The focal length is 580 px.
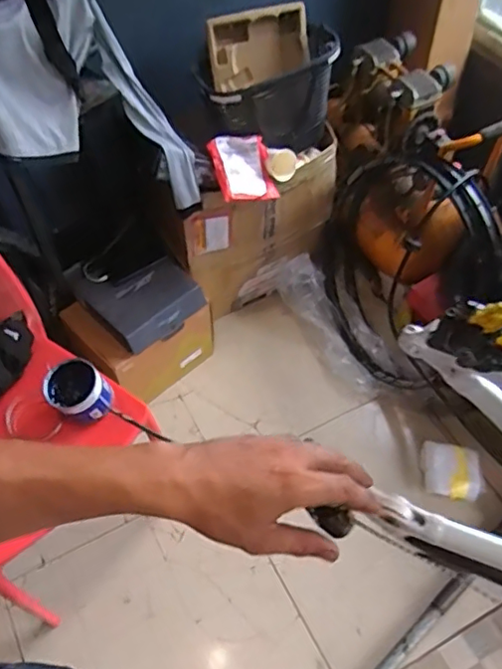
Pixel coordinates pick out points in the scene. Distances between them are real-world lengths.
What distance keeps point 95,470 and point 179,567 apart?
1.04 metres

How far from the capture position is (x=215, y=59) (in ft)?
4.76

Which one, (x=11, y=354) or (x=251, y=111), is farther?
(x=251, y=111)

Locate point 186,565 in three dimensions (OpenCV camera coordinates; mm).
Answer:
(-151, 539, 1322)

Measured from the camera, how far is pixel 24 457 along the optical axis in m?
0.40

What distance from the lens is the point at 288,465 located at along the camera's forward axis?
1.316 ft

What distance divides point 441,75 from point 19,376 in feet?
4.09

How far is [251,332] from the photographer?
70.06 inches

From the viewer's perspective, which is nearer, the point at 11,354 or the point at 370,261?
the point at 11,354

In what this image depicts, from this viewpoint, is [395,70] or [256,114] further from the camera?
[395,70]

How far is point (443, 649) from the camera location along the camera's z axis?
1246 millimetres

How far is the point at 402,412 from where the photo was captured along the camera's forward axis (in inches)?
63.16

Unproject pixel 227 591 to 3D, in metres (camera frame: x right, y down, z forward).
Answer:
(-0.055, 0.591, 1.296)

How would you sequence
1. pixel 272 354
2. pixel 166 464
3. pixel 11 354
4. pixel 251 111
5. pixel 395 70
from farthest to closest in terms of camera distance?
pixel 272 354, pixel 395 70, pixel 251 111, pixel 11 354, pixel 166 464

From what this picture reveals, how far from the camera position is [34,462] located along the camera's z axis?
0.39 metres

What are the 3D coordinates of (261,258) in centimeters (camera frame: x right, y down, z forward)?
(3.0, -20.6, 162.9)

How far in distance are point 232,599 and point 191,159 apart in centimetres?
100.5

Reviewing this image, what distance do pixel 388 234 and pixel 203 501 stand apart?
141.0 centimetres

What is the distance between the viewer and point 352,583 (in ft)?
4.31

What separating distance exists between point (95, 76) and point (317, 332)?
898 mm

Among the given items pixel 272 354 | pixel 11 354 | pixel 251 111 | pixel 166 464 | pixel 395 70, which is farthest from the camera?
pixel 272 354

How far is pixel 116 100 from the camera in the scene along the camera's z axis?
1.27 metres

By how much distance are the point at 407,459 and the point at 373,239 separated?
24.92 inches
